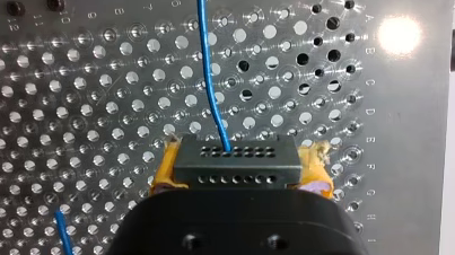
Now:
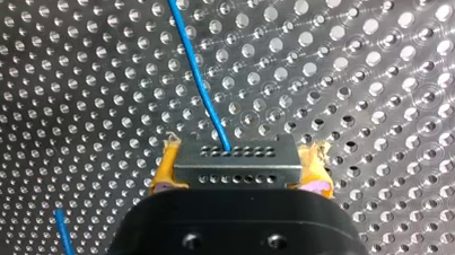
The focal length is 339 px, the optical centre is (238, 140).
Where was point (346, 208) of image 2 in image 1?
out of view
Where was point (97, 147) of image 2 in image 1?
out of view
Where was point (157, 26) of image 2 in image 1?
out of view
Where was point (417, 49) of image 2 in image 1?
[53, 232]
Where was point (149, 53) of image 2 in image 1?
out of view
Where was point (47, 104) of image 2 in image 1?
out of view
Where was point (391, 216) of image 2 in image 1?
out of view
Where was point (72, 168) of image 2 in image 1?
out of view
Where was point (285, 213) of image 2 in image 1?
on the gripper
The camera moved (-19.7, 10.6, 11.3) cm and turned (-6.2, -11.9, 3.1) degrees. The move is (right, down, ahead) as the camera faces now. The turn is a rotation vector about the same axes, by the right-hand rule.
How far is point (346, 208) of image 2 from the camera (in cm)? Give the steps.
Match in image 1: out of view, so can't triangulate
Depth by eye ≈ 26.5 cm
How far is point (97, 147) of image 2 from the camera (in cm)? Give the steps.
Match in image 1: out of view, so can't triangulate
Depth by eye ≈ 31.9 cm
